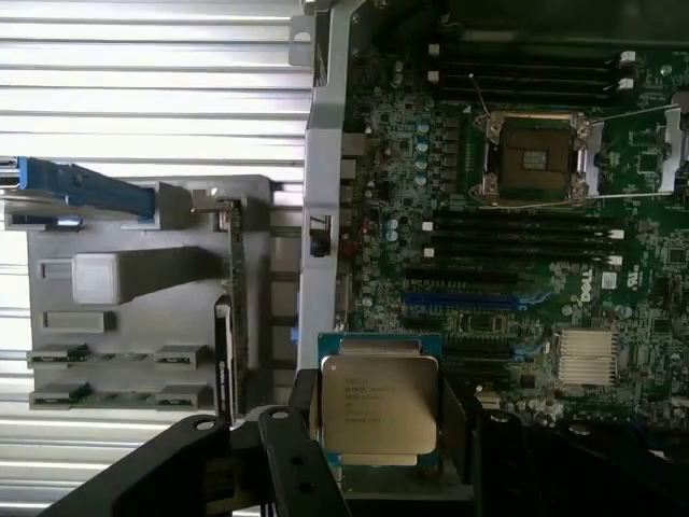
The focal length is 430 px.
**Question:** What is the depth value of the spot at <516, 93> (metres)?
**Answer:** about 0.338 m

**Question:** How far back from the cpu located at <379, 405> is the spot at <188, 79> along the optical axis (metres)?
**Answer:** about 0.233 m

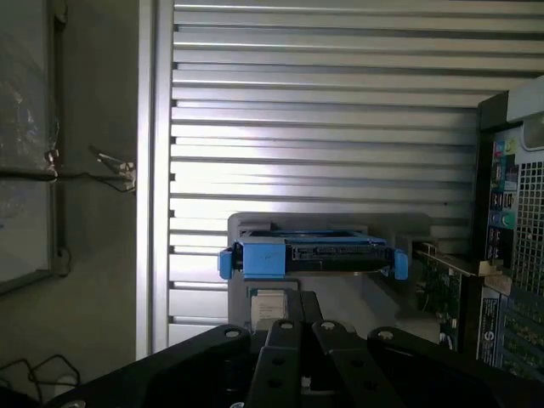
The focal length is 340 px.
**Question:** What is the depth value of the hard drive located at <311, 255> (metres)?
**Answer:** about 0.211 m

